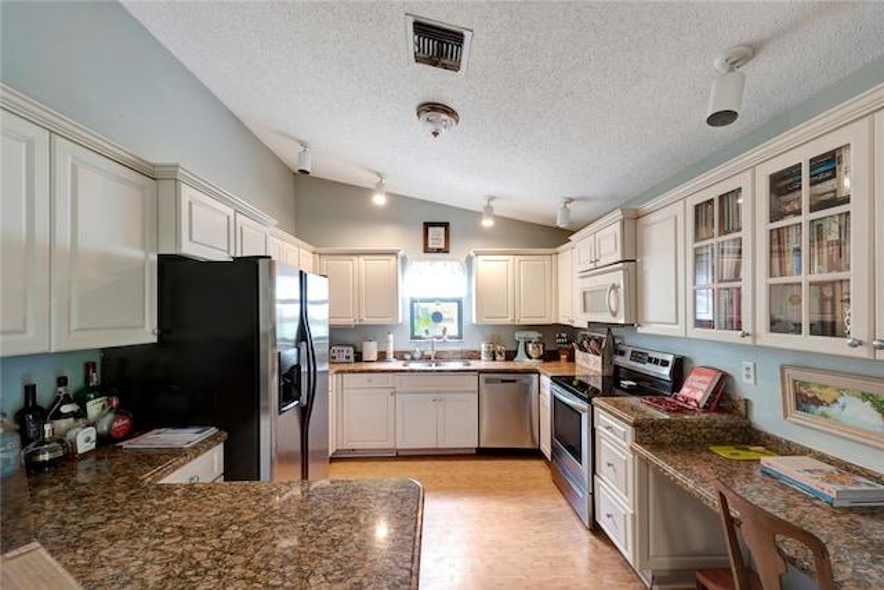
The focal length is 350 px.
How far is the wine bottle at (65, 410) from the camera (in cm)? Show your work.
Edges: (58, 376), (80, 425)
Physical size ≈ 22.7 cm
Size in the image = √((80 − 58)² + (425 − 376)²) = 54 px
Distance from the camera = focal length × physical size ÷ size in the image = 350 × 22.7 ÷ 54 = 147.1 cm
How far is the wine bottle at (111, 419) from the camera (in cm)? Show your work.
Edges: (113, 394), (113, 442)
Physical size ≈ 22.1 cm
Size in the image = 442 − 394 = 48 px
Distance from the camera = focal length × physical size ÷ size in the image = 350 × 22.1 ÷ 48 = 161.1 cm
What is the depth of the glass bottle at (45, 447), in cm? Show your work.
Edges: (26, 469), (63, 439)
Physical size ≈ 18.0 cm
Size in the image = √((63 − 26)² + (469 − 439)²) = 48 px
Distance from the camera = focal length × physical size ÷ size in the image = 350 × 18.0 ÷ 48 = 131.2 cm
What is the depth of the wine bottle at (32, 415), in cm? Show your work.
Edges: (25, 384), (41, 441)
Physical size ≈ 23.0 cm
Size in the image = √((41 − 25)² + (441 − 384)²) = 59 px
Distance from the camera = focal length × physical size ÷ size in the image = 350 × 23.0 ÷ 59 = 136.4 cm
